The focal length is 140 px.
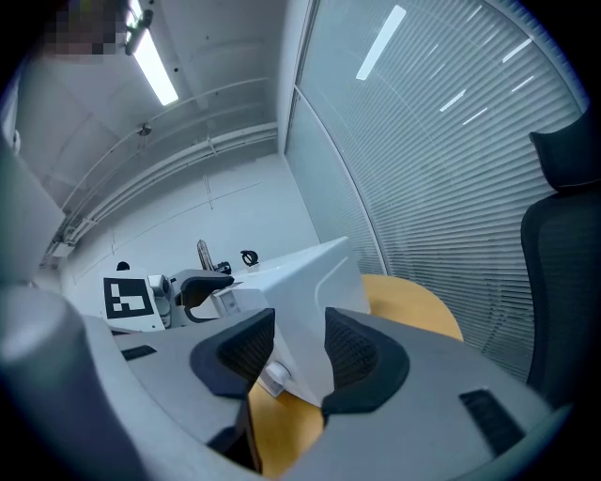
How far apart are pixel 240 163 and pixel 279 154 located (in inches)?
26.56

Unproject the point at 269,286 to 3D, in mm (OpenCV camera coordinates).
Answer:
(-33, 59, 160)

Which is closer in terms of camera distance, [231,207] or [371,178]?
[371,178]

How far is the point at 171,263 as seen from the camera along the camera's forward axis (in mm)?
1797

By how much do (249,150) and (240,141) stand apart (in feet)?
1.432

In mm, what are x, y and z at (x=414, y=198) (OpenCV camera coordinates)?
(544, -173, 542)

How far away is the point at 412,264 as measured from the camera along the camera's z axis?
2.160 feet

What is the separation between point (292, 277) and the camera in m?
0.187

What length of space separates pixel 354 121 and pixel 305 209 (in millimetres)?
1388

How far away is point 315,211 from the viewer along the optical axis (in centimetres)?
173.0

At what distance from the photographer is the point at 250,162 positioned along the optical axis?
86.22 inches

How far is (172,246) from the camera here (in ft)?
6.008

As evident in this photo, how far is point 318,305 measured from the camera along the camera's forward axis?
20.7 centimetres

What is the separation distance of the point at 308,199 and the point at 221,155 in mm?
1802

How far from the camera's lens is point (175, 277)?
179mm

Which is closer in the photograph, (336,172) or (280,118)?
(336,172)

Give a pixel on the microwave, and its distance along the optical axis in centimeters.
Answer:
(305, 281), 20.4 centimeters

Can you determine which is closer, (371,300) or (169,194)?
(371,300)
